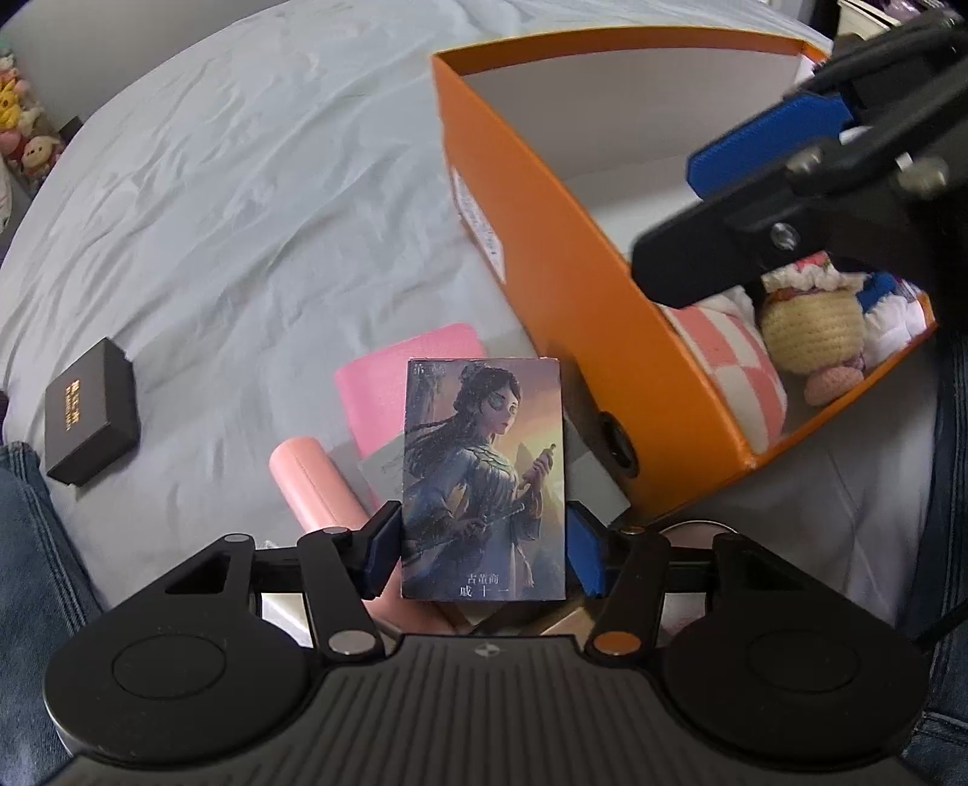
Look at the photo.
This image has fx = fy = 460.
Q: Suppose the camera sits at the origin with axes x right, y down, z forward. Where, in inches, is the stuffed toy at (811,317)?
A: (5.6, -1.5, 6.3)
